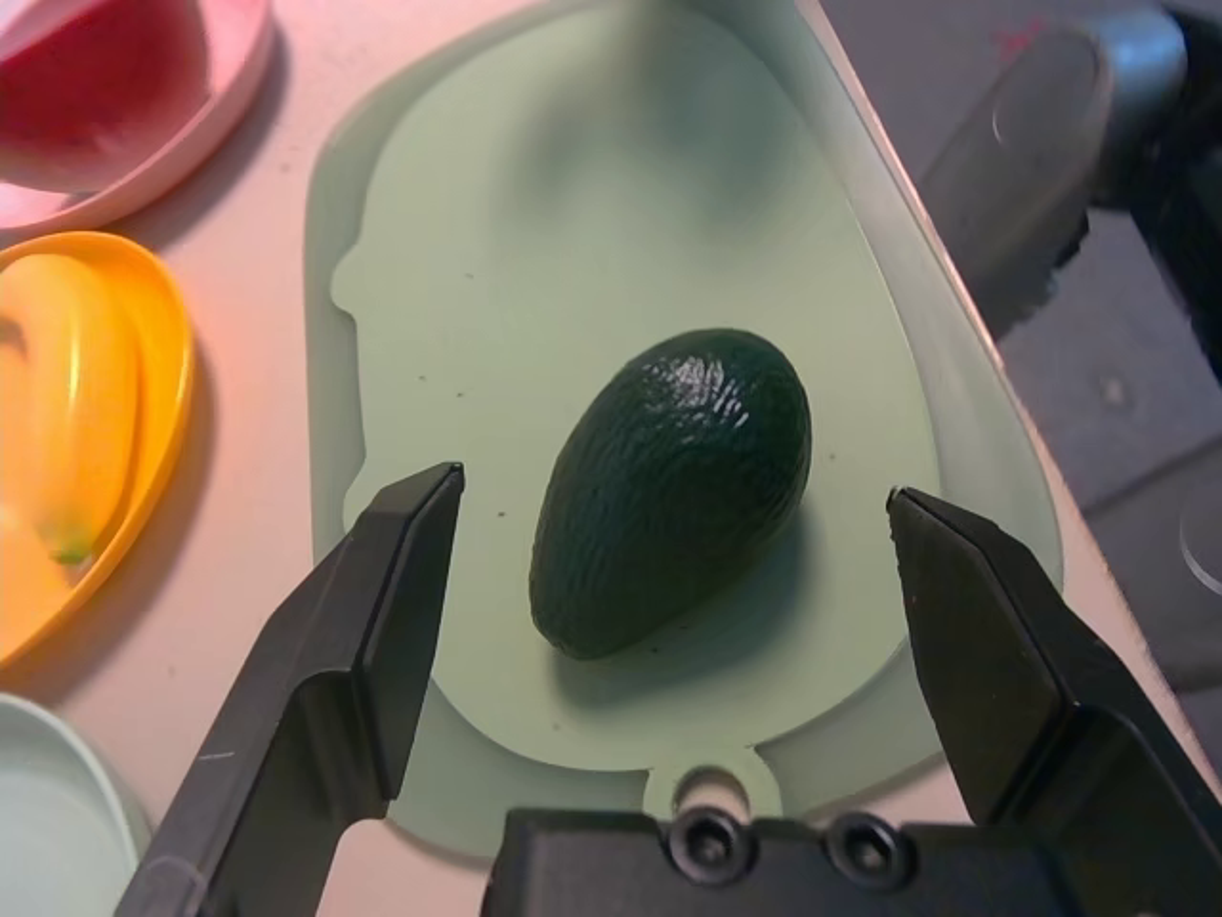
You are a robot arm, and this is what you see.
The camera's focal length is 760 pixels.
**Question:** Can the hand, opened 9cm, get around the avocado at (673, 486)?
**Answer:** Yes

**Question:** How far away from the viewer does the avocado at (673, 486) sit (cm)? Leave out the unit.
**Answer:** 16.4

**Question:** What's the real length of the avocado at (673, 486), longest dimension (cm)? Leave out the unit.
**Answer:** 9.0

